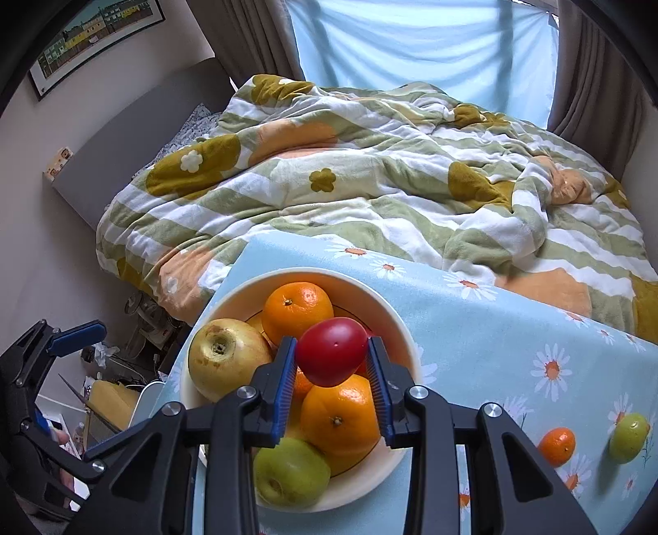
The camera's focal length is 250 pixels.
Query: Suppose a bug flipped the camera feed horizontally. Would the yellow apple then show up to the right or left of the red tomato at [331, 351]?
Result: right
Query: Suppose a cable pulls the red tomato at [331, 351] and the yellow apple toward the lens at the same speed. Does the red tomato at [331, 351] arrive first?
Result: yes
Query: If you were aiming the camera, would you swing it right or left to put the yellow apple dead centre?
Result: left
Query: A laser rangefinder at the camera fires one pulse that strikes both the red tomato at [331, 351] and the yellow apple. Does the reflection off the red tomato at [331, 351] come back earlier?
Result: yes
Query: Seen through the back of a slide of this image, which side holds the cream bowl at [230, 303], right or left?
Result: right
